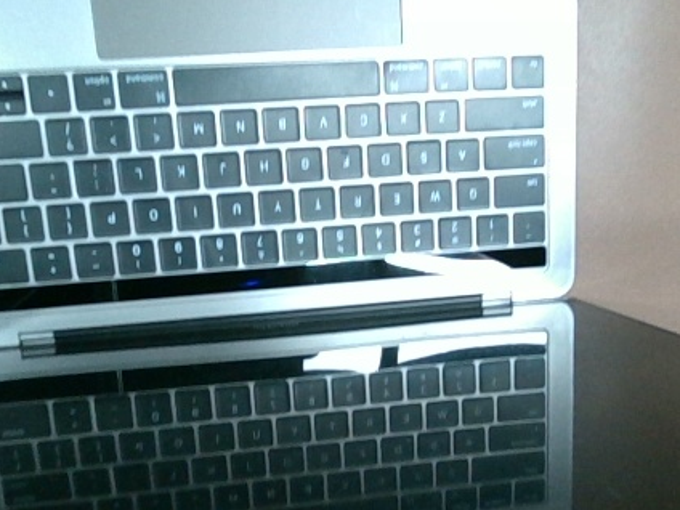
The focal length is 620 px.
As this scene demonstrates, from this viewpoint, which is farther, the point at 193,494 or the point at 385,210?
the point at 385,210

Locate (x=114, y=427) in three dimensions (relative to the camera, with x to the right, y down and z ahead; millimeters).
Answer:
(-72, 56, 195)

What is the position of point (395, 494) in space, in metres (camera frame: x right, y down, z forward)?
(0.014, 0.059, 0.149)

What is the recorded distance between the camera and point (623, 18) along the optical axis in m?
0.306

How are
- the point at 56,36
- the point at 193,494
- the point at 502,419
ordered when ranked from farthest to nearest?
1. the point at 56,36
2. the point at 502,419
3. the point at 193,494

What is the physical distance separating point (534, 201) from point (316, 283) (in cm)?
11.4

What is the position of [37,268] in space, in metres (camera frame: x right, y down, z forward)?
(-0.136, 0.006, 0.277)

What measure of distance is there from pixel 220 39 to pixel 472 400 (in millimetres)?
187

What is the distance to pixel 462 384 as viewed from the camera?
0.220m

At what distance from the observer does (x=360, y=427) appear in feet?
0.618

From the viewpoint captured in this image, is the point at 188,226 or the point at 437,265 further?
the point at 437,265

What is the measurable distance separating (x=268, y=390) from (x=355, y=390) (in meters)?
0.031

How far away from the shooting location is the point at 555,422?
0.185 metres

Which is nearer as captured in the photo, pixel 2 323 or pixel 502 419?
pixel 502 419

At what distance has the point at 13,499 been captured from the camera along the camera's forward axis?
153 mm

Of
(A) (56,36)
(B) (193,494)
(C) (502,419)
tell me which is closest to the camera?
(B) (193,494)

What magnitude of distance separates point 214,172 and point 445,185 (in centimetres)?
10.9

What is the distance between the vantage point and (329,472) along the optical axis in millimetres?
162

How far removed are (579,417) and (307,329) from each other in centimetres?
13.6

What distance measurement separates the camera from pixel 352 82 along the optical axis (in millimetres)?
288

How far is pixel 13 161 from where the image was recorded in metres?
0.270

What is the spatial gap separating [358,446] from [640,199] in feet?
0.729

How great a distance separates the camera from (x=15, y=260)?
27.5cm
